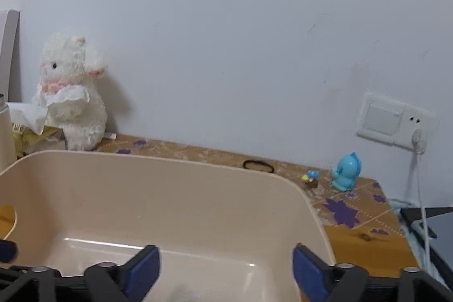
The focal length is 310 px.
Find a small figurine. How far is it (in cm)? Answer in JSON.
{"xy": [311, 178], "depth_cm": 53.8}
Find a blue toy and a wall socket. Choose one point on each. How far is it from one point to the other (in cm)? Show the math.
Blue toy: pixel (345, 172), depth ≈ 52.8 cm
Wall socket: pixel (393, 119), depth ≈ 54.7 cm
Gap across the image ≈ 16.3 cm
Depth gap = 54.7 - 52.8 = 1.9 cm
Straight-line distance = √(gap across the image² + depth gap²) = √(16.3² + 1.9²) = 16.4 cm
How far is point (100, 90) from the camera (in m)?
0.594
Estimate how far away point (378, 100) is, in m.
0.535
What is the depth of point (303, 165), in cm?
62.3
